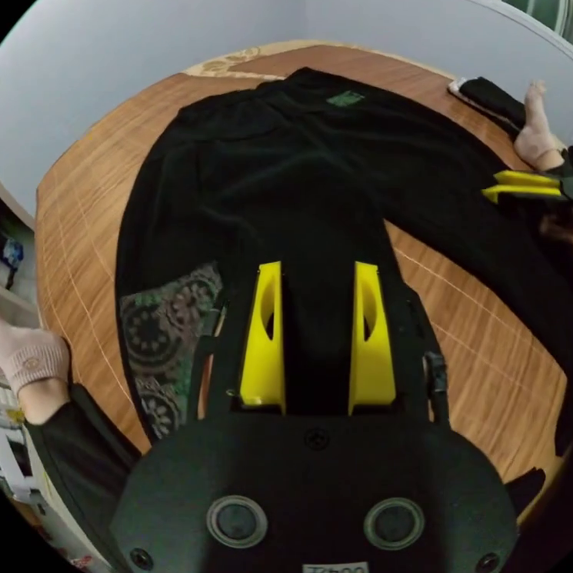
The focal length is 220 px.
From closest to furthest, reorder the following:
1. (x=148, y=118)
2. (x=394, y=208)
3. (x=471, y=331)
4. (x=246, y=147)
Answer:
(x=471, y=331) → (x=394, y=208) → (x=246, y=147) → (x=148, y=118)

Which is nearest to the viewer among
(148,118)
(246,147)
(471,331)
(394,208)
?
(471,331)

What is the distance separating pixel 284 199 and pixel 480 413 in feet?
1.253

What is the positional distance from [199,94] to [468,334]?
0.968 metres

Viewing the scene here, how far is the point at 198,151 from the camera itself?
0.335m

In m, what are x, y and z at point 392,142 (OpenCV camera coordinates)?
(0.195, -0.272, 0.320)

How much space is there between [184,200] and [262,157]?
0.476 feet

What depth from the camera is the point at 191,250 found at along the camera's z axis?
0.278 metres

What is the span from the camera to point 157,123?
1.614ft

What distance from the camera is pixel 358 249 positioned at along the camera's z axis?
9.78 inches

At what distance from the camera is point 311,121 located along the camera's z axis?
1.154 feet

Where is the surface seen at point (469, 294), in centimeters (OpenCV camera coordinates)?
(24.1, 1.5, 22.3)

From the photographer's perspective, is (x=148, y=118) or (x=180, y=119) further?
(x=148, y=118)

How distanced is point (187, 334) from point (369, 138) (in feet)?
1.429

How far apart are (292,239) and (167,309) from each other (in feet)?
0.589

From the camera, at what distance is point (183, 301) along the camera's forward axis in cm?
25.4

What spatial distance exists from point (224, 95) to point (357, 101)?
347mm

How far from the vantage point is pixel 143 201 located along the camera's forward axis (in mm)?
315

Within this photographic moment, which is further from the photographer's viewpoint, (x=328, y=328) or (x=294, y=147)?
(x=294, y=147)

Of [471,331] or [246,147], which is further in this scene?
[246,147]

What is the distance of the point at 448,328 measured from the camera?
214 millimetres

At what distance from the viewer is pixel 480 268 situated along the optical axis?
8.85 inches

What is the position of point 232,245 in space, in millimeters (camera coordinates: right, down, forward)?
(-69, -51, 269)
